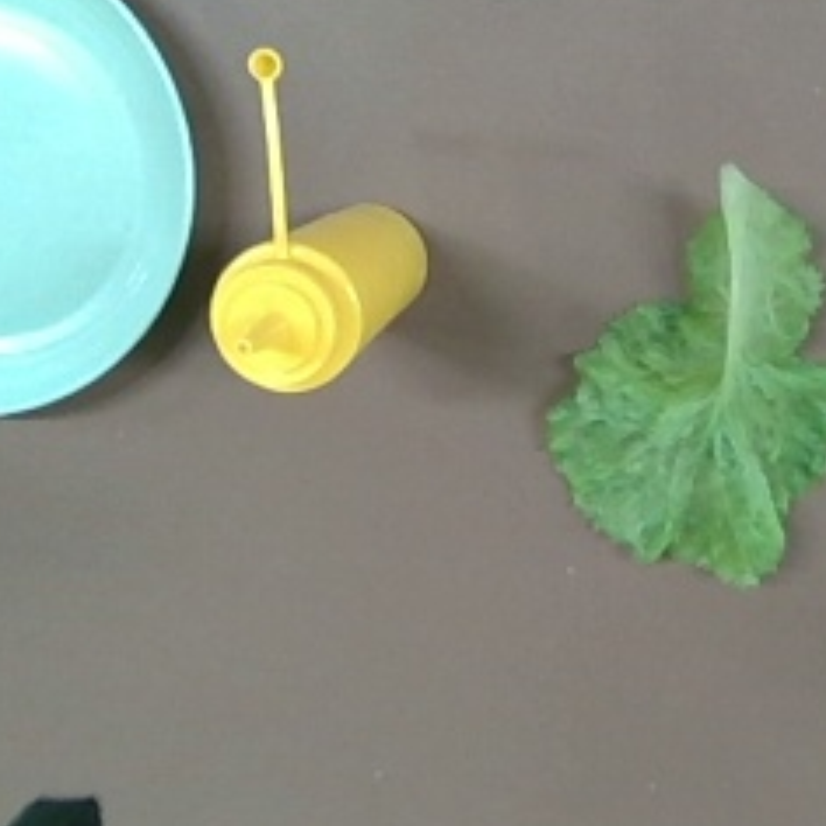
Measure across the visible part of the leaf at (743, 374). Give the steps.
Actual size ≈ 14.0 cm
Endpoints: (617, 538), (821, 276)
Size in pixels = √((821 − 617)² + (538 − 276)²) = 332 px
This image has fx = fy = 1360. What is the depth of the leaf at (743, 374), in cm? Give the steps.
Distance = focal length × actual size ÷ size in pixels = 1360 × 14.0 ÷ 332 = 57.3 cm
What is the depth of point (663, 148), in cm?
54.7
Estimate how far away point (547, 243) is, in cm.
55.6
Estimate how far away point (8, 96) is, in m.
0.545
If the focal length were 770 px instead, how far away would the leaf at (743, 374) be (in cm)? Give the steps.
Distance = focal length × actual size ÷ size in pixels = 770 × 14.0 ÷ 332 = 32.5 cm
